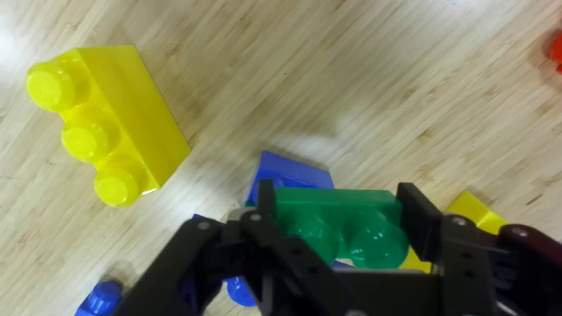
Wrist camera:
From the viewpoint of this photo, the green brick at 338,221 is 0.145m away.
Looking at point 293,29 and point 19,244, the camera sits closer to point 293,29.
In camera coordinates, point 411,123 has a depth of 0.266m.
The actual distance between point 293,29 and the green brick at 338,221 is close to 0.157m.
The camera sees point 155,204 at a depth of 0.296m.
